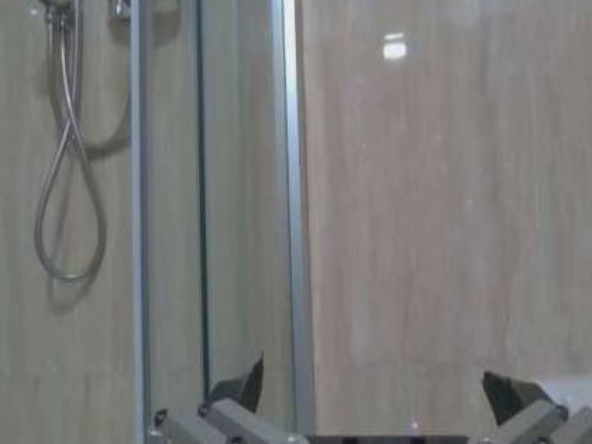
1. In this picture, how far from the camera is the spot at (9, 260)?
Approximately 98.1cm
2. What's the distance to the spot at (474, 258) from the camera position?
Approximately 79.6cm
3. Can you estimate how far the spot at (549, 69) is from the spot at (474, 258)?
Approximately 29.8cm
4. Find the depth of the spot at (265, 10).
Approximately 83.3cm
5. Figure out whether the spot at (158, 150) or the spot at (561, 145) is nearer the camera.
The spot at (158, 150)
